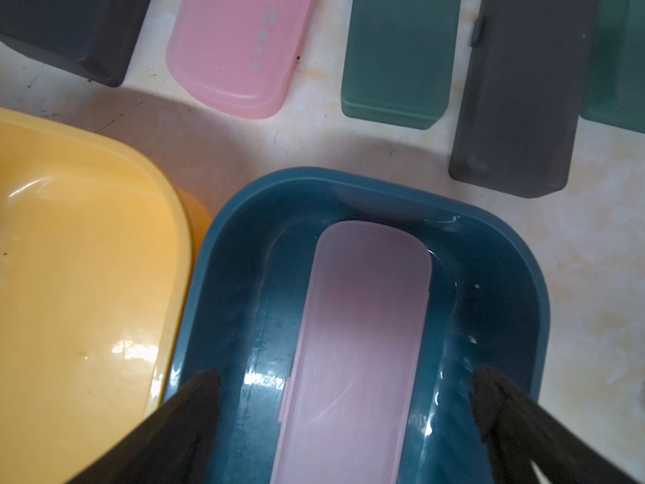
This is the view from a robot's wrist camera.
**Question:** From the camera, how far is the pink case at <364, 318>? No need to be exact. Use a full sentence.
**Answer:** The z-distance from the camera to the pink case at <364, 318> is 171 millimeters.

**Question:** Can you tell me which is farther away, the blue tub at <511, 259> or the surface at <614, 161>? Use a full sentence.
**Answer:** When the blue tub at <511, 259> and the surface at <614, 161> are compared by camera distance, the farther is the surface at <614, 161>.

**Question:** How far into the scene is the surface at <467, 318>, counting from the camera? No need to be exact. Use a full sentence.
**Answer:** The camera depth at the surface at <467, 318> is 176 millimeters.

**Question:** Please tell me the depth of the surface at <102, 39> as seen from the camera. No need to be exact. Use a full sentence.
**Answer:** The camera depth at the surface at <102, 39> is 178 millimeters.

